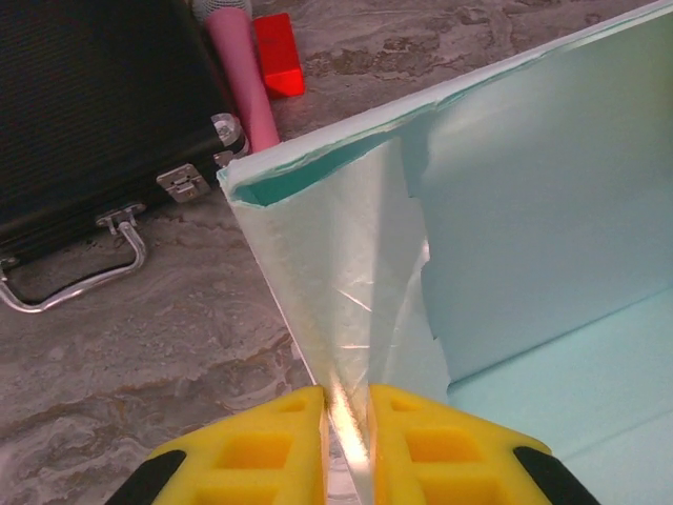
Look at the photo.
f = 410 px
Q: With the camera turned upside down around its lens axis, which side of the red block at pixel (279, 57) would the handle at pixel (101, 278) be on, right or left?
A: Right.
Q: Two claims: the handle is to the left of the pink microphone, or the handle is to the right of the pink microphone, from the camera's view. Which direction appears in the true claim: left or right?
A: Left.
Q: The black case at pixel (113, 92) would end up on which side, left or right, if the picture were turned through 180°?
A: Right.
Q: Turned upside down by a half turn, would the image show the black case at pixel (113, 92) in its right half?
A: Yes.
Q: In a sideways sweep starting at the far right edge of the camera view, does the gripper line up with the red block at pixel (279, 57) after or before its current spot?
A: After.
